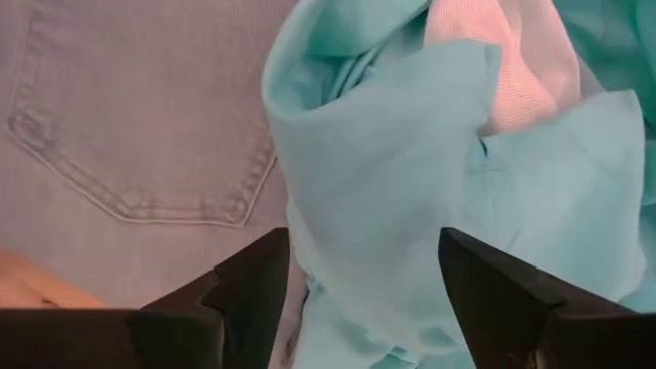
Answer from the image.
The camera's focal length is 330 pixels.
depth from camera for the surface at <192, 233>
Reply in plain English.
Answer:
I'd say 18 cm.
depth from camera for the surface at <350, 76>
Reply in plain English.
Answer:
I'd say 13 cm.
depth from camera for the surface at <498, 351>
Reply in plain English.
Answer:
I'd say 7 cm.
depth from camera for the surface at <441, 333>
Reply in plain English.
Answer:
I'd say 14 cm.
